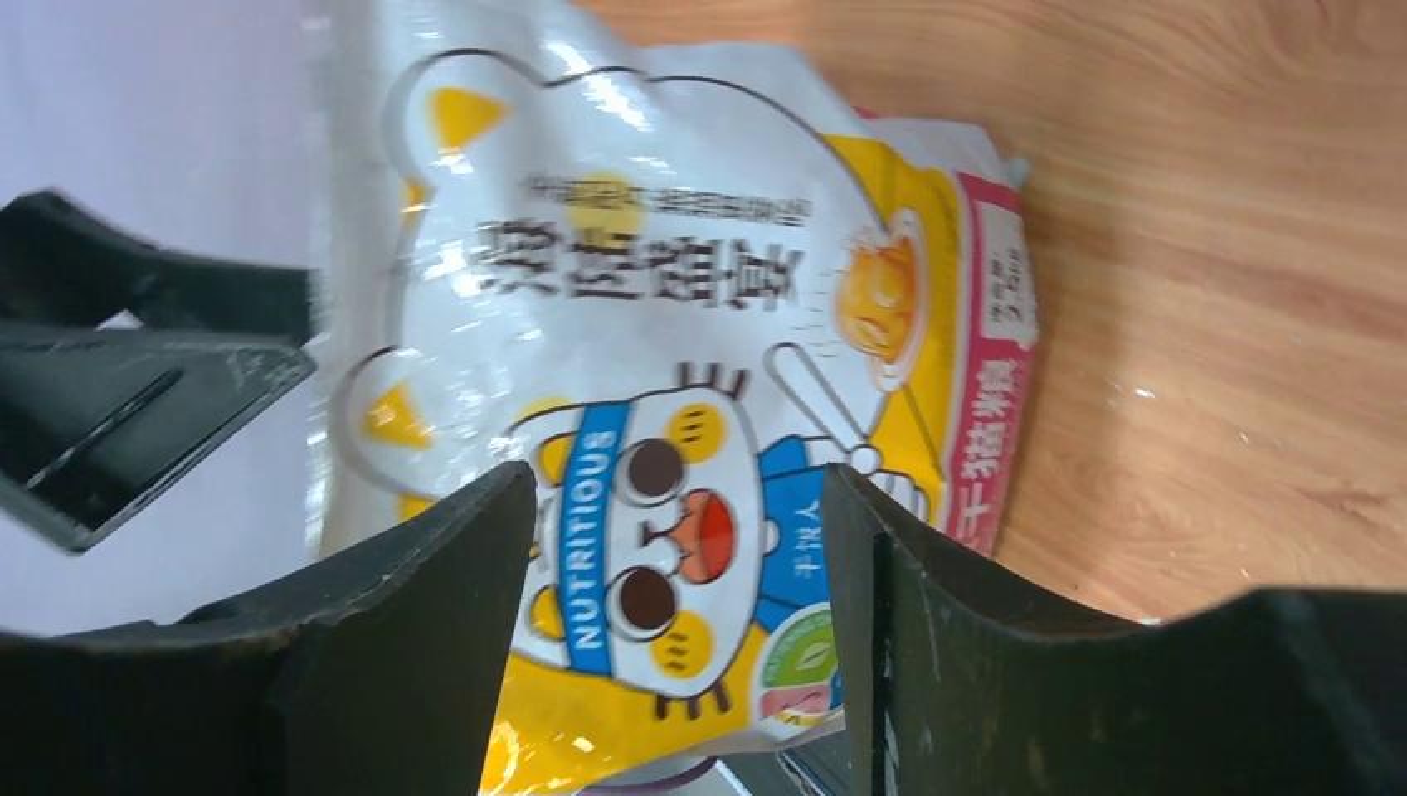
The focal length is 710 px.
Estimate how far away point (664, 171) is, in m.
0.239
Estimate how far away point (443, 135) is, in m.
0.223
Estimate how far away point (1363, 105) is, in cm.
23.9
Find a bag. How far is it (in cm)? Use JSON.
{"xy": [691, 272], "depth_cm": 24.9}
